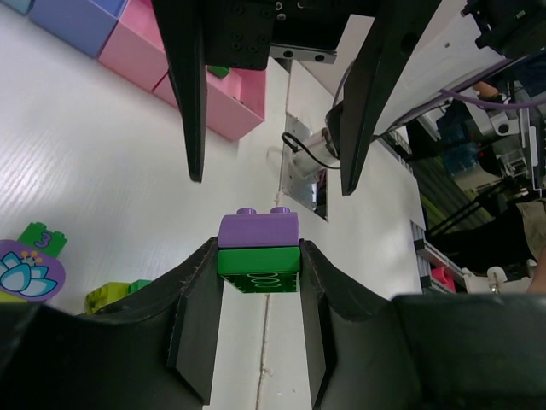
Operator: Please estimate how far point <148, 164> lies from point <297, 55>. In centimeters, please. Reply in plain English.
Robot: 27.8 cm
Operator: Out of point <148, 164> and point <220, 276>, which is closer in? Reply in plain English.
Robot: Point <220, 276>, by the look of it.
Operator: Which is the more distant of point <297, 55> and point <303, 379>? Reply in plain English.
Robot: Point <303, 379> is the more distant one.
Operator: For my depth test, please say which of point <446, 189> and point <47, 94> is the farther object. Reply in plain English.
Robot: It would be point <446, 189>.
